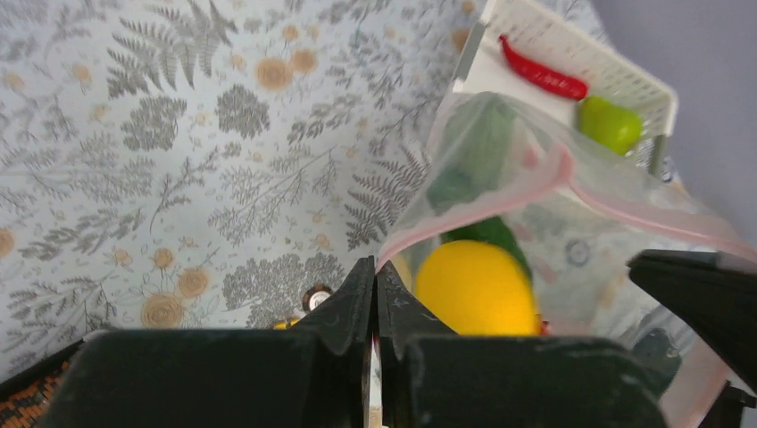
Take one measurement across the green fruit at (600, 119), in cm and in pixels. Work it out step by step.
True span ≈ 8.3 cm
Opposite edges: (580, 110), (637, 138)
Span in the image = √((637 − 580)² + (138 − 110)²) = 64 px
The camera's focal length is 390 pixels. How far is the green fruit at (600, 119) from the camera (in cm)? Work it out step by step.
Depth = focal length × true span / span in the image = 390 × 8.3 / 64 = 50.6 cm
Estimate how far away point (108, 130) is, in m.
0.394
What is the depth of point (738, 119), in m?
0.540
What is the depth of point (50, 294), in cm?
36.5
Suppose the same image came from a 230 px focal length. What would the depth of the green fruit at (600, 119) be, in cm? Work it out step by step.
Depth = focal length × true span / span in the image = 230 × 8.3 / 64 = 29.8 cm
